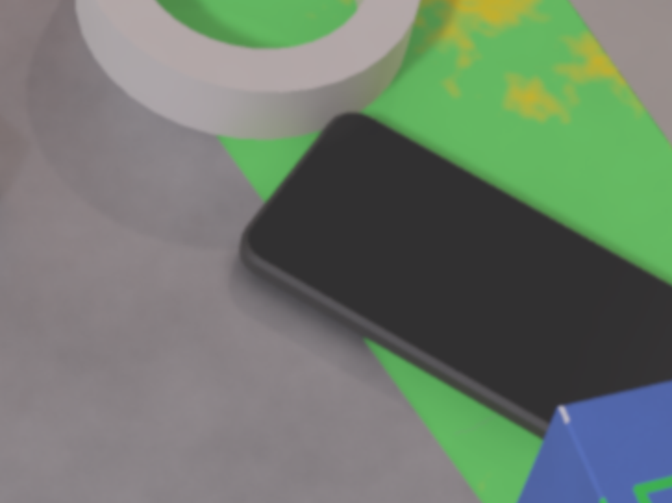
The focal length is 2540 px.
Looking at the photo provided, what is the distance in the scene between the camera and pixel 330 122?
80.2 centimetres

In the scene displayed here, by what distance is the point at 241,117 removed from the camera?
794mm

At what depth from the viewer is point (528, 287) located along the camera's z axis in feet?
2.546

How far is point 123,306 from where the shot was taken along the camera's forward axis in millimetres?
759

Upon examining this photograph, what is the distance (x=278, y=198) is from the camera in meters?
0.781

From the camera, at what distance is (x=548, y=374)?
758 mm

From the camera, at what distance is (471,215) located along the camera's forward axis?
2.587 feet

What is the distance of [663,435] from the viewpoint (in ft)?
1.838

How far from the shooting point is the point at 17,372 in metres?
0.739
